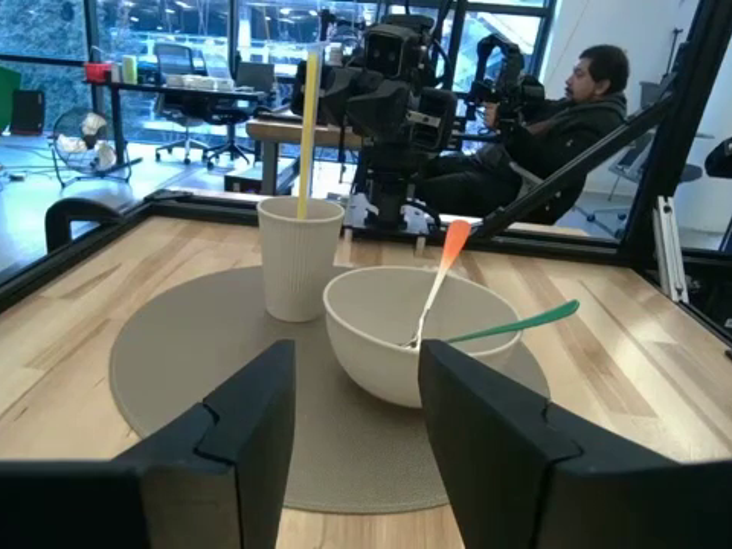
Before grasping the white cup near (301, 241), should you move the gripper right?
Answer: no
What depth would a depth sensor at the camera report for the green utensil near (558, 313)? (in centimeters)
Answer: 33.9 centimetres
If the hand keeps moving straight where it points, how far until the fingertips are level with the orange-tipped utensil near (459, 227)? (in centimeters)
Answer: 35.6 centimetres
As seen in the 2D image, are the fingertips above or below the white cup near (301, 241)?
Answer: below
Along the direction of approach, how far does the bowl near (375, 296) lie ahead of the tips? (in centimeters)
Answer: 31.4 centimetres
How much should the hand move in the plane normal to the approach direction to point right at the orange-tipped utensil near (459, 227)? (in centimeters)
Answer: right 12.4 centimetres, down 5.8 centimetres
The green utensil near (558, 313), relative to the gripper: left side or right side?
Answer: right
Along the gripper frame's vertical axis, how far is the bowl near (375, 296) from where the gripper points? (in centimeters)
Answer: down 11.0 centimetres
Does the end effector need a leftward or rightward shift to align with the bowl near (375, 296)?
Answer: right
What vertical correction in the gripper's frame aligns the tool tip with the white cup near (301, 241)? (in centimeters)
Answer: down 6.6 centimetres
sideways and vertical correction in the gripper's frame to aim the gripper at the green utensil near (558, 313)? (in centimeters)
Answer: right 15.7 centimetres, down 8.3 centimetres
